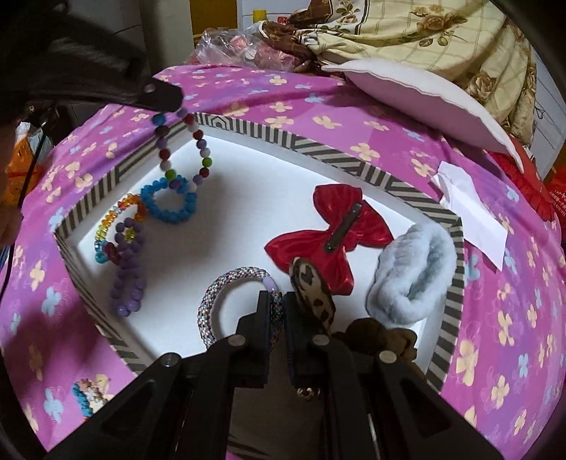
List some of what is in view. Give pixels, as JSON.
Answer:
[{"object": "glittery woven bangle", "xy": [211, 300]}, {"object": "multicoloured bead bracelet", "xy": [183, 149]}]

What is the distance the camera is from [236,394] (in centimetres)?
11.1

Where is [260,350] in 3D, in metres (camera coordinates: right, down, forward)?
(-0.005, 0.043, 0.078)

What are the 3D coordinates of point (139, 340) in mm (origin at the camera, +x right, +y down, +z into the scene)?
(-99, 72, 125)

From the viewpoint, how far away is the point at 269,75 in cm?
44.3

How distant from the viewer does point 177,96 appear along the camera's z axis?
0.107 m

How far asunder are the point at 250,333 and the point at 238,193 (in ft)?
0.468

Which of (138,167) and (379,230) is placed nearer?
(379,230)

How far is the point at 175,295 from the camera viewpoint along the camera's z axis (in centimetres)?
14.6

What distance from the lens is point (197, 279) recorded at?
15.4cm

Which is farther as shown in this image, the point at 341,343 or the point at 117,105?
the point at 117,105

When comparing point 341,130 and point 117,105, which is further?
point 117,105

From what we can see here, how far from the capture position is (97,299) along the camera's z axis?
0.137 m

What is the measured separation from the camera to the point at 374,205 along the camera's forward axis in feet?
0.626

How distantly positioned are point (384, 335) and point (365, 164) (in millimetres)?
145

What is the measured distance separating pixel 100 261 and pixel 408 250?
9.93 inches

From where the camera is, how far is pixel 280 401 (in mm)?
109

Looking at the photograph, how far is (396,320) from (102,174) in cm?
37.4
